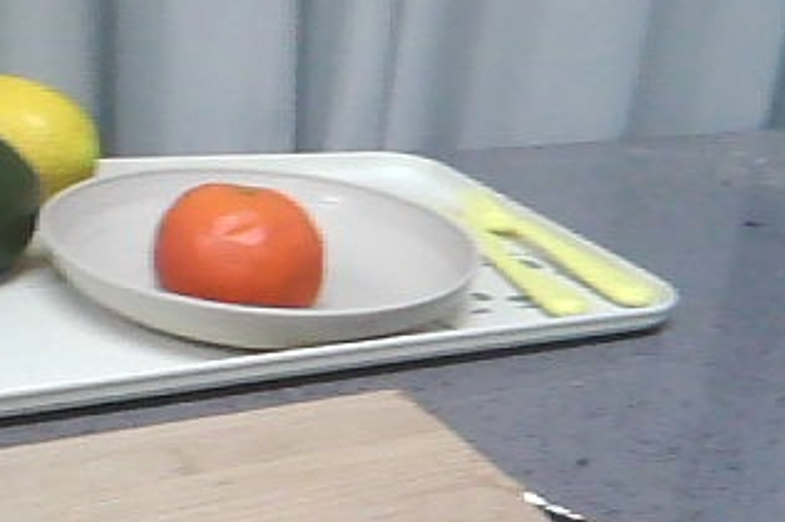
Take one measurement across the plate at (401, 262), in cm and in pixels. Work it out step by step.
True span: about 19.0 cm
Edges: (49, 254), (476, 267)
Apparent span = sqrt((476 - 49)^2 + (267 - 254)^2) = 427 px
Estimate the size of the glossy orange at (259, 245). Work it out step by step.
True span: about 6.6 cm
Edges: (158, 235), (324, 253)
Apparent span = sqrt((324 - 158)^2 + (253 - 235)^2) = 167 px
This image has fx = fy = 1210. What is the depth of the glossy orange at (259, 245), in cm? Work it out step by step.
Distance from the camera = focal length * true span / apparent span = 1210 * 6.6 / 167 = 47.8 cm
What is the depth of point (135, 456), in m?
0.390
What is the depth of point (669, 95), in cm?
101.3
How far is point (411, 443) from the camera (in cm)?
41.7
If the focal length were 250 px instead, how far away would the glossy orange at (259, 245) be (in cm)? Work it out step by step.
Distance from the camera = focal length * true span / apparent span = 250 * 6.6 / 167 = 9.9 cm
